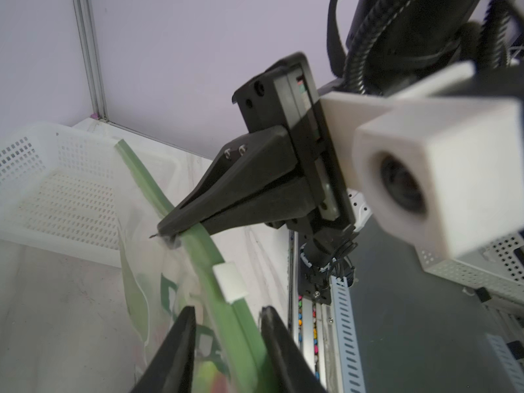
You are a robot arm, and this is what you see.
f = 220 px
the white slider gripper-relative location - 0.00 m left, 0.02 m up and 0.00 m back
